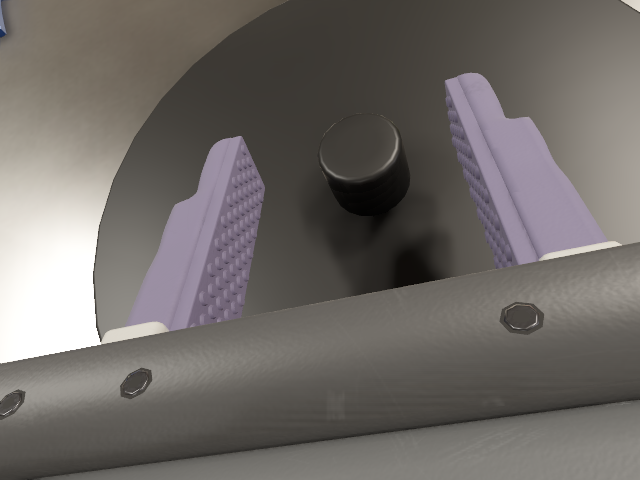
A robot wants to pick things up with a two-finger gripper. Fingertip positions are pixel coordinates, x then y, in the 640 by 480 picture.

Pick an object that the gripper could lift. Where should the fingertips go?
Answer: [[301, 200], [438, 149]]

